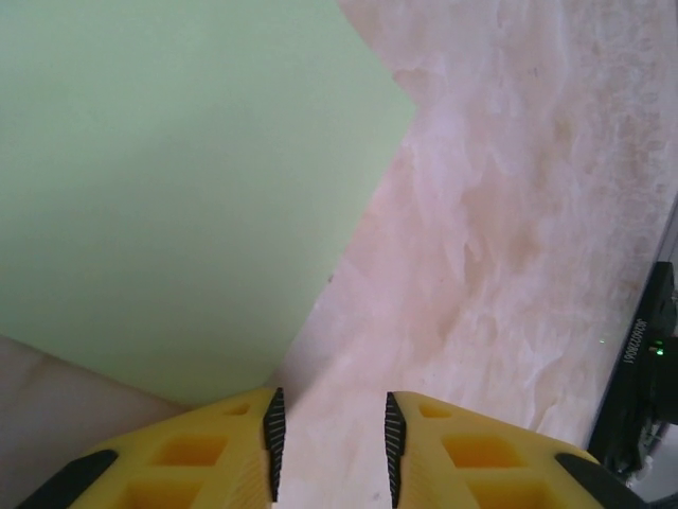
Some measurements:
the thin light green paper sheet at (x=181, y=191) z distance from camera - 0.082 meters.
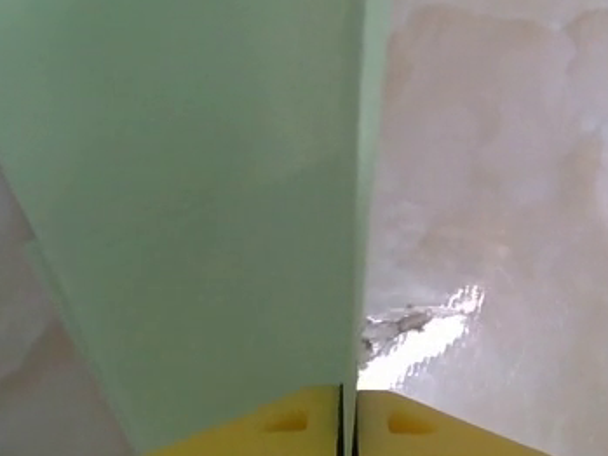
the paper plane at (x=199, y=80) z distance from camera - 0.103 meters.
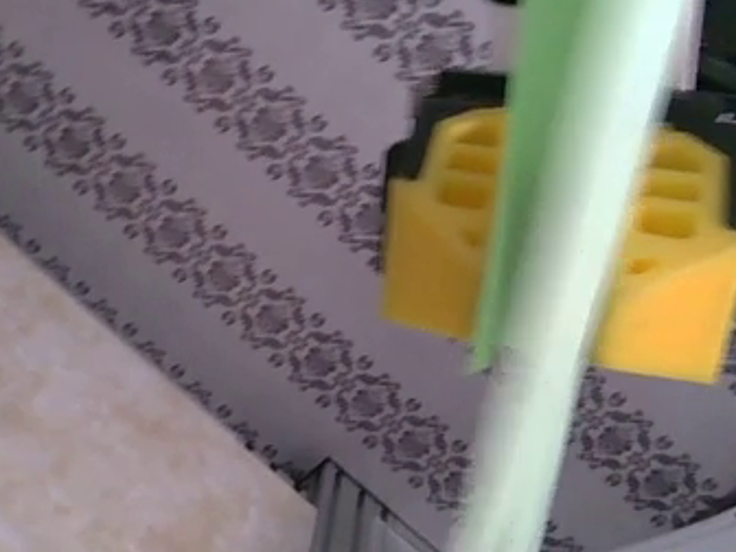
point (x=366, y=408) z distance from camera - 0.808 meters.
